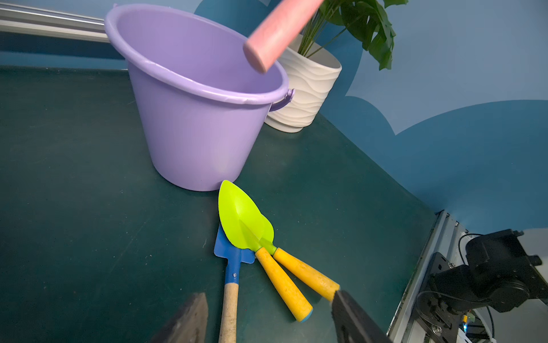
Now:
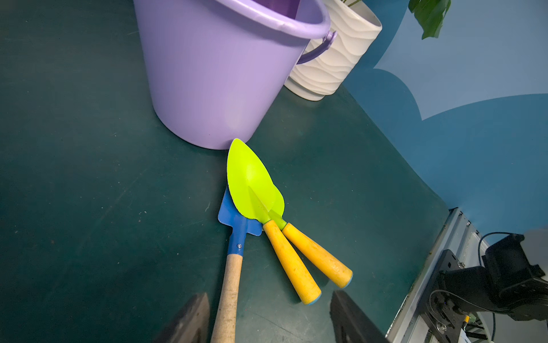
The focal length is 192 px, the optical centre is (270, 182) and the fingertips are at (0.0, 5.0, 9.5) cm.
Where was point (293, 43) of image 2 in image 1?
[259, 107]
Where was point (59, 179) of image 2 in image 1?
[77, 237]
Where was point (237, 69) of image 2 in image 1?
[217, 131]
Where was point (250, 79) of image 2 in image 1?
[229, 136]
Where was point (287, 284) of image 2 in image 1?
[281, 305]
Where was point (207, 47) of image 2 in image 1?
[191, 121]
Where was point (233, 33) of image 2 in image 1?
[210, 110]
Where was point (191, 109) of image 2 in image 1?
[184, 163]
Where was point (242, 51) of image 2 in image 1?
[218, 120]
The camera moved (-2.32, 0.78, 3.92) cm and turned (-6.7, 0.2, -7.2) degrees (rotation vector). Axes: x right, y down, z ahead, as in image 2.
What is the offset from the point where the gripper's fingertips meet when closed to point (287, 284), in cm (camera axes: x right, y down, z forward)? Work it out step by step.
In image 1: (281, 305)
Lens distortion: small, but non-square pixels can throw off triangulation
Depth ≈ 22.9 cm
Right of the camera ≈ 1.9 cm
Down from the camera ≈ 11.4 cm
Offset = (right, down, depth) − fingertips = (1.9, 11.4, 22.9) − (0.0, 5.0, 9.5) = (1.9, 6.4, 13.4) cm
If I closed now, would that point be between the fingertips? no
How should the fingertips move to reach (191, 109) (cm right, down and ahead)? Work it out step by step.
In image 1: (184, 163)
Lens distortion: small, but non-square pixels can throw off triangulation
Depth ≈ 21.3 cm
Right of the camera ≈ -8.8 cm
Down from the camera ≈ -7.5 cm
Offset = (right, down, depth) − fingertips = (-8.8, -7.5, 21.3) − (0.0, 5.0, 9.5) = (-8.8, -12.5, 11.8) cm
If I closed now, would that point be between the fingertips? no
